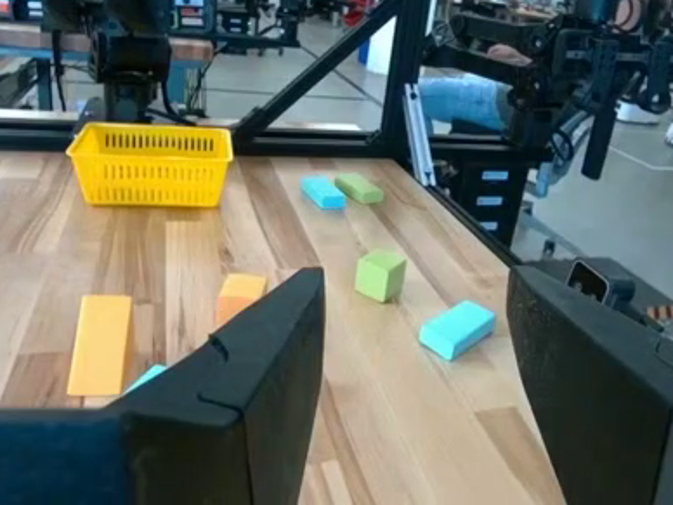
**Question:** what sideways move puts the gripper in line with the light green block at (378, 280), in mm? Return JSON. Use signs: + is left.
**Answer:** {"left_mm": 7}

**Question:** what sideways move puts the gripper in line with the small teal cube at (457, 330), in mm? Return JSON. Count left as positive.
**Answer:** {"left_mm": -50}

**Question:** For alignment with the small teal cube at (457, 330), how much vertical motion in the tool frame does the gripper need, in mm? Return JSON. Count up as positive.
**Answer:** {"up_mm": -176}

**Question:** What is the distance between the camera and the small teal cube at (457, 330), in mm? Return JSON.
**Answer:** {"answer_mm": 411}

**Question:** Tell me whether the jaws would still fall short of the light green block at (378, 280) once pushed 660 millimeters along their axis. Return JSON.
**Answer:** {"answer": false}

